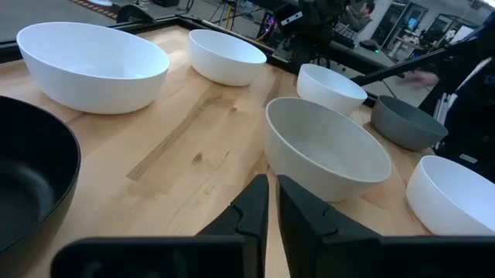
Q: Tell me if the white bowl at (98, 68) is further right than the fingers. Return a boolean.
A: false
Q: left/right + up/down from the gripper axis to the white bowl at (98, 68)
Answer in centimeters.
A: left: 23.0, up: 3.3
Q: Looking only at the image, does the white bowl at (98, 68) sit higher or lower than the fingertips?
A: higher
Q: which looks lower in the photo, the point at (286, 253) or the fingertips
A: the point at (286, 253)
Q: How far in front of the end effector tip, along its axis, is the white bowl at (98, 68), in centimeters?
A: 27.8
